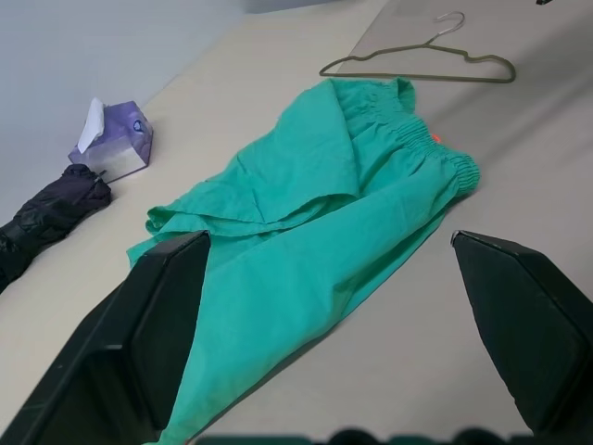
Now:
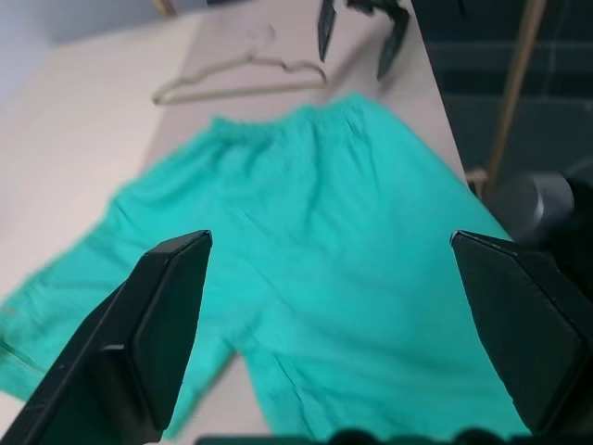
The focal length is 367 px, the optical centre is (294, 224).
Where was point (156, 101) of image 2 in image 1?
[321, 72]
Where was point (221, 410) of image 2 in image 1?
[302, 382]
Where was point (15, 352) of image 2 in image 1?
hidden
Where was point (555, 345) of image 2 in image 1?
on the gripper
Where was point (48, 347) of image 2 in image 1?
hidden
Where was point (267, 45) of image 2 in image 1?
[452, 32]
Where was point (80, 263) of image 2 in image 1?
[216, 202]
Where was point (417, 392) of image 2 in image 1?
out of view
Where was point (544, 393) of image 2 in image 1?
on the gripper
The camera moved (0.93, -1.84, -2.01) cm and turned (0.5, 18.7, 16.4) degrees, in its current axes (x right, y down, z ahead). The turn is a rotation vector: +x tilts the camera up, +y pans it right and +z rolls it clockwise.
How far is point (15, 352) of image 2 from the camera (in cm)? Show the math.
In image 1: hidden, so can't triangulate
Estimated depth ≈ 33.4 cm
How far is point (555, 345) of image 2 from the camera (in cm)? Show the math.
In image 1: it moves with the camera, so can't triangulate
Estimated depth ≈ 6.4 cm
